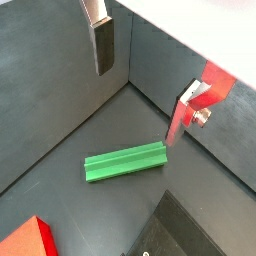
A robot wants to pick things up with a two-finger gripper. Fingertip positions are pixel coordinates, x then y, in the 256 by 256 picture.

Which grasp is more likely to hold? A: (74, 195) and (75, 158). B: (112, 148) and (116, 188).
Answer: B

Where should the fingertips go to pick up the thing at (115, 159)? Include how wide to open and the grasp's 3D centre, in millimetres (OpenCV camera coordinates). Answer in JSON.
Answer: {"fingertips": [[123, 148], [128, 182]], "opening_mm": 56, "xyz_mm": [2, 51, 303]}

